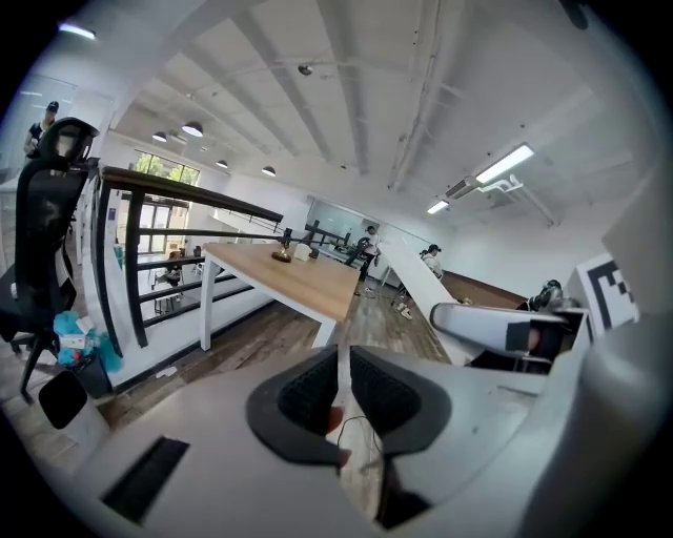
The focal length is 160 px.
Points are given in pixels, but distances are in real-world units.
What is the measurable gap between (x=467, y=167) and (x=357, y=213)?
12.338 feet

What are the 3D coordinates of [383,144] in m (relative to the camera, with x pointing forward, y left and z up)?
(3.253, -1.124, 3.058)

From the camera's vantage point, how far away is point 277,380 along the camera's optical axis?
61mm

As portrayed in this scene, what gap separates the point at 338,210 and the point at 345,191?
75.6 cm

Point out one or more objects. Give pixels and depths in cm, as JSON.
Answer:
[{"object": "pale slanting strip", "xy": [419, 282], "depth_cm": 15.0}]

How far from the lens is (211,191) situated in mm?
688

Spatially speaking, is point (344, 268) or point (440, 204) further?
point (440, 204)

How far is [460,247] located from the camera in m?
4.612

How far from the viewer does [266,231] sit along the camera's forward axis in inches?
212.39

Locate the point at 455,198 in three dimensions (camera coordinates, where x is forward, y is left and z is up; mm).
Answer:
(2889, -2630, 1567)

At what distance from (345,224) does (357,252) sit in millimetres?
3946

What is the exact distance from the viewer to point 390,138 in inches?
114.58

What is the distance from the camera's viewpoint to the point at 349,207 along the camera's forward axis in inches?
221.50

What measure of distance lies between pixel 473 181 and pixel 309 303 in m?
3.444

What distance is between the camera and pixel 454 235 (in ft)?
16.190

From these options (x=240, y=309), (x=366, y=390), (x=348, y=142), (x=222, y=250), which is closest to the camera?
(x=366, y=390)

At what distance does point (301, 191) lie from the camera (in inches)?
221.25

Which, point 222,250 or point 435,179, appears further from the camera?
point 435,179
